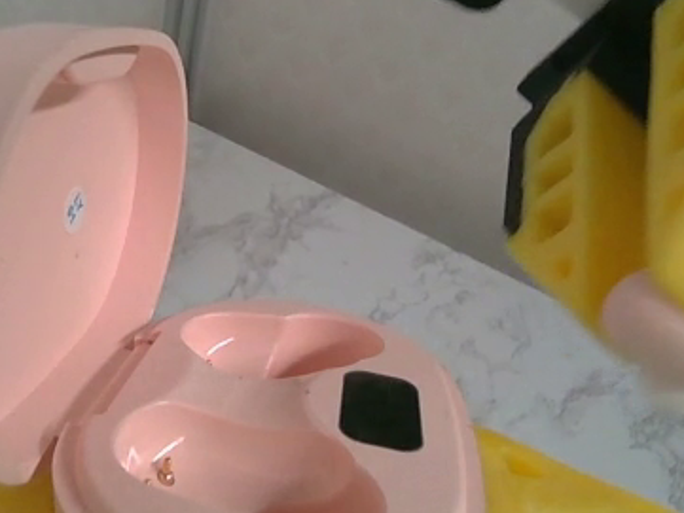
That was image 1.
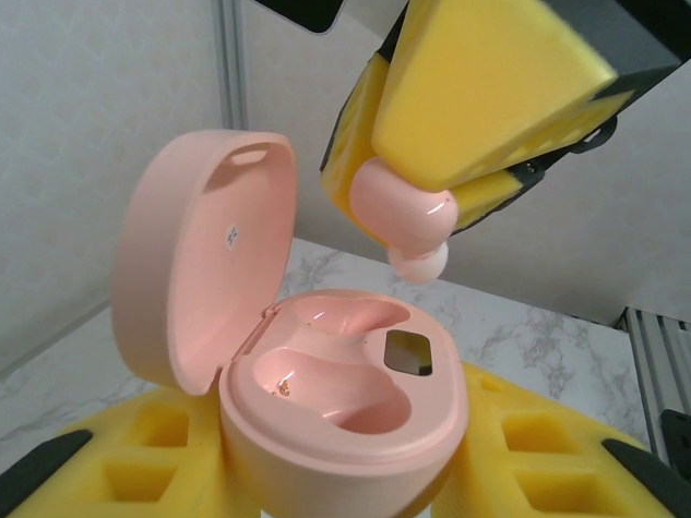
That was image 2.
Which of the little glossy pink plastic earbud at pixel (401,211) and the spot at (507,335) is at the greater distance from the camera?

The spot at (507,335).

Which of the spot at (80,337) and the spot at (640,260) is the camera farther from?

The spot at (640,260).

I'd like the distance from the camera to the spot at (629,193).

61.6 centimetres.

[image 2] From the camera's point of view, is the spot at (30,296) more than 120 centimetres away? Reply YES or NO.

NO.

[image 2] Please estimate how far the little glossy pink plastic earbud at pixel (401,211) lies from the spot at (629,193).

67.5 centimetres.

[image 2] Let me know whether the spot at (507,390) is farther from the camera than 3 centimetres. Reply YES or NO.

YES.

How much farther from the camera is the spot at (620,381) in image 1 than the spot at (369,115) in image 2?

55.0 centimetres.

